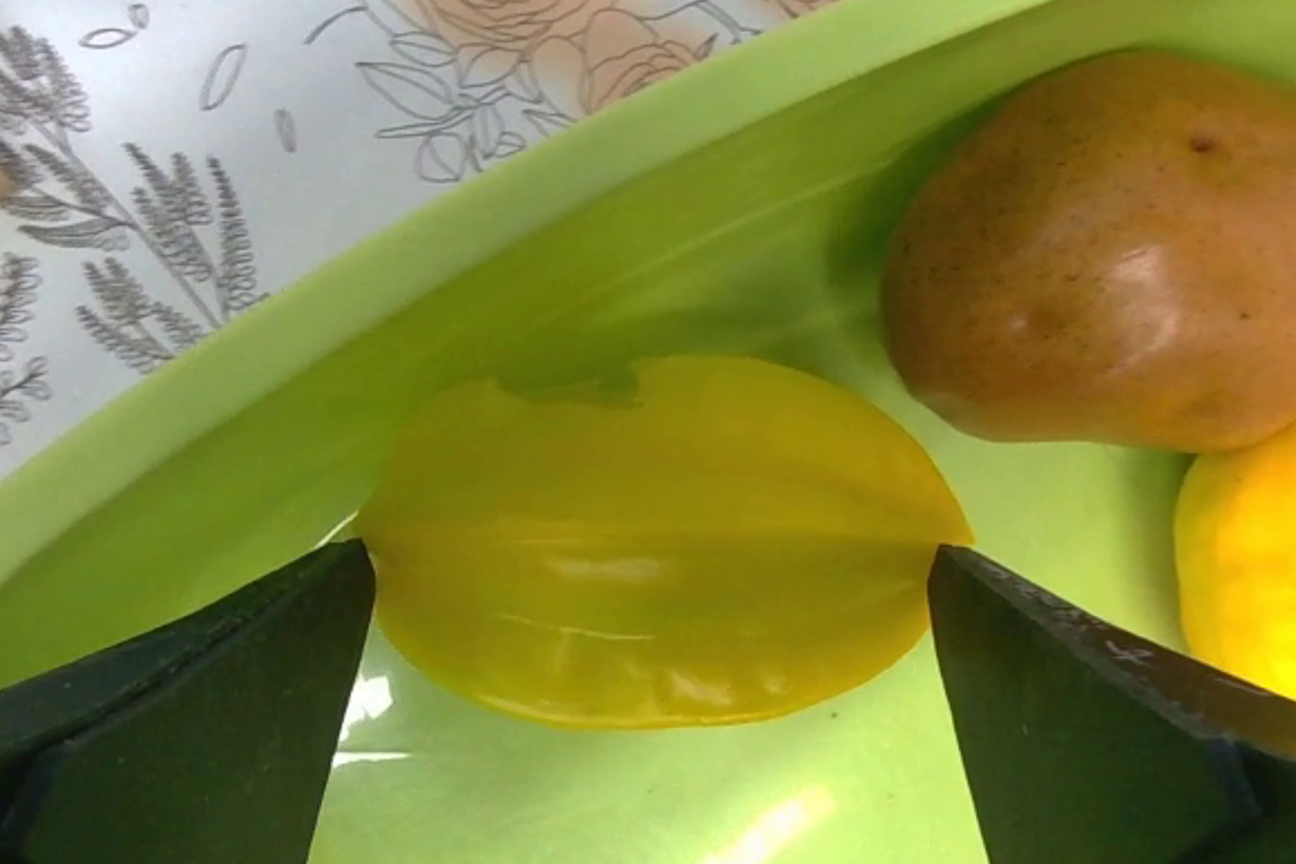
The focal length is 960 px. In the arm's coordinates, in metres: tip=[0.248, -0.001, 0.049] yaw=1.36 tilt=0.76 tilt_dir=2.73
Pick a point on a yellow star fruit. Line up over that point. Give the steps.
Yellow star fruit: at (655, 536)
Going straight down, the gripper lands at: (645, 568)
Offset right in the picture: about 0.000 m
Offset up in the picture: about 0.007 m
Picture right, in the arm's axes = (cos(yaw), sin(yaw)) = (cos(1.36), sin(1.36)) = (0.209, 0.978)
Picture up, in the arm's axes = (-sin(yaw), cos(yaw)) = (-0.978, 0.209)
Move = offset right * picture right + offset up * picture up = 0.000 * (0.209, 0.978) + 0.007 * (-0.978, 0.209) = (-0.007, 0.001) m
New position = tip + move = (0.248, -0.001) + (-0.007, 0.001) = (0.241, 0.000) m
Distance to move = sqrt((-0.007)^2 + 0.001^2) = 0.007 m
Lined up to begin with (within 0.02 m)? 0.007 < 0.02, so yes
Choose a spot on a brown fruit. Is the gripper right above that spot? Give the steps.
Brown fruit: at (1160, 248)
Going straight down, the gripper lands at: (645, 568)
Offset right in the picture: about 0.075 m
Offset up in the picture: about 0.049 m
Picture right, in the arm's axes = (cos(yaw), sin(yaw)) = (cos(1.36), sin(1.36)) = (0.209, 0.978)
Picture up, in the arm's axes = (-sin(yaw), cos(yaw)) = (-0.978, 0.209)
Move = offset right * picture right + offset up * picture up = 0.075 * (0.209, 0.978) + 0.049 * (-0.978, 0.209) = (-0.032, 0.084) m
New position = tip + move = (0.248, -0.001) + (-0.032, 0.084) = (0.216, 0.083) m
Distance to move = sqrt((-0.032)^2 + 0.084^2) = 0.090 m
Lined up (within 0.02 m)? 0.090 >= 0.02, so no
